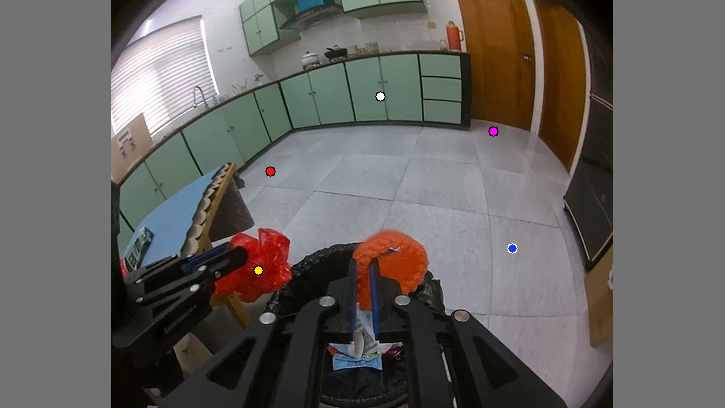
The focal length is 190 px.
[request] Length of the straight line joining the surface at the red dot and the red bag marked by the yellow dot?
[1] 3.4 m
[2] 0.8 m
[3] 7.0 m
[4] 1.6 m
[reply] [4] 1.6 m
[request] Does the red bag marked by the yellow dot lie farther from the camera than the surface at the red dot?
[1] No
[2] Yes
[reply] [1] No
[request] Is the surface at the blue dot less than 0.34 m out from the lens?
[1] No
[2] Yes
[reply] [1] No
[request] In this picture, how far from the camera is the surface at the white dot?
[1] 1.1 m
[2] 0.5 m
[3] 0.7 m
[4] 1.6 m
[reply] [4] 1.6 m
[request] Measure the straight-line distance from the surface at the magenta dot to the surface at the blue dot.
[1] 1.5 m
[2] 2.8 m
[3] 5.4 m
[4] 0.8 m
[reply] [1] 1.5 m
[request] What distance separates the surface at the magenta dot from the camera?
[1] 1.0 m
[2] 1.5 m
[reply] [2] 1.5 m
